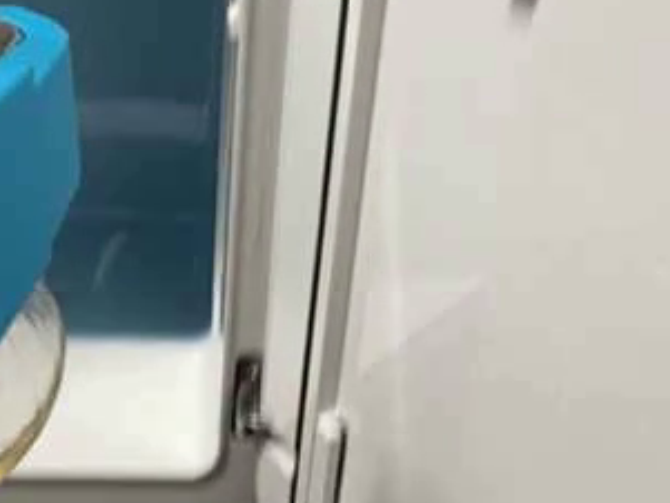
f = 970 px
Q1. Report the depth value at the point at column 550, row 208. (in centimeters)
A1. Roughly 20.1 centimetres

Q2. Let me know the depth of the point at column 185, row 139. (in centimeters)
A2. Roughly 50.9 centimetres

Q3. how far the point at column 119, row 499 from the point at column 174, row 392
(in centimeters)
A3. Roughly 5.2 centimetres

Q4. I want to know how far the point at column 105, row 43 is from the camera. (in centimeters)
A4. Roughly 48.0 centimetres

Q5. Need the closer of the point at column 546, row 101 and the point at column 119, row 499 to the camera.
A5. The point at column 546, row 101

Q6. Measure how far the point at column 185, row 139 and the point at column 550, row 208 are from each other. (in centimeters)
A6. Roughly 33.5 centimetres

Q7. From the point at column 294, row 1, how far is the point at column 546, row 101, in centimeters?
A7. Roughly 9.9 centimetres

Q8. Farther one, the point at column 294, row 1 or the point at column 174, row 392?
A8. The point at column 174, row 392

